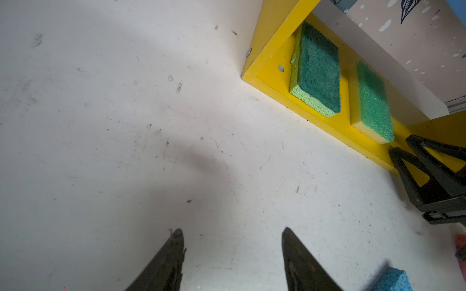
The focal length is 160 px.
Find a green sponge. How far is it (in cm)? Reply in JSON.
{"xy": [314, 85], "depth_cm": 19.6}
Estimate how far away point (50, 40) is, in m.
0.119
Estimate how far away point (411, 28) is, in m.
0.431
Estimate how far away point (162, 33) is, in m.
0.161
